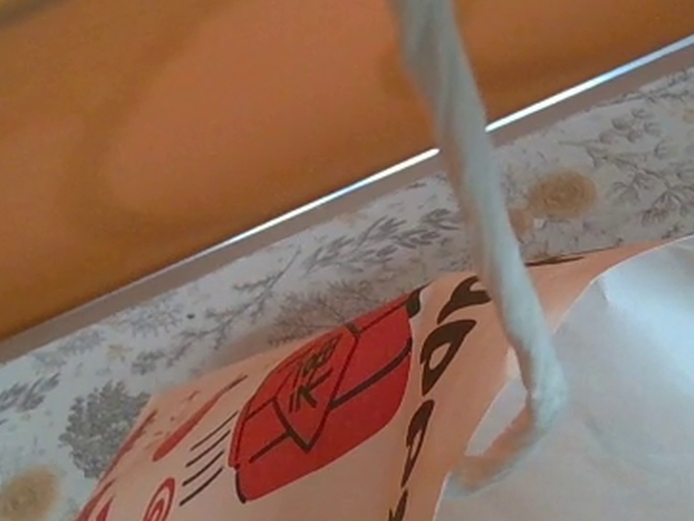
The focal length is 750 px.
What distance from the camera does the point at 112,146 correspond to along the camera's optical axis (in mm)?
473

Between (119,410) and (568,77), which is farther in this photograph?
(568,77)

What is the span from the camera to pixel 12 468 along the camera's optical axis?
43.9 centimetres

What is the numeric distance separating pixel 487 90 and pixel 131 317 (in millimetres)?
282

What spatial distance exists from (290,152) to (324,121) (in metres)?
0.031

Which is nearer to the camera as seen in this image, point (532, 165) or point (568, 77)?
point (532, 165)

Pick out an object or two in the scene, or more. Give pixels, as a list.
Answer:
- string handle [447,104]

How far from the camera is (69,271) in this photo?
0.524 meters

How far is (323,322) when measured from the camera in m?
0.439

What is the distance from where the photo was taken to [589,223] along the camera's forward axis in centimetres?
42.7

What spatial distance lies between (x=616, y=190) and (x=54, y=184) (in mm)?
342

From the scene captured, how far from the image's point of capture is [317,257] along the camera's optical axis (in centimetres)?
47.5

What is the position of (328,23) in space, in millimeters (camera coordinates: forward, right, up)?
(459, -10, 139)

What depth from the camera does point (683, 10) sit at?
0.516m

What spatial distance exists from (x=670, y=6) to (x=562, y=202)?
0.178m

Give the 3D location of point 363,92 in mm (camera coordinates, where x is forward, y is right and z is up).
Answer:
(495, 11, 107)

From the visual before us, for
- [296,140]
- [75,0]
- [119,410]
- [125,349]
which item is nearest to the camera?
[75,0]

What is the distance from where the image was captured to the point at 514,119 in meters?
0.511
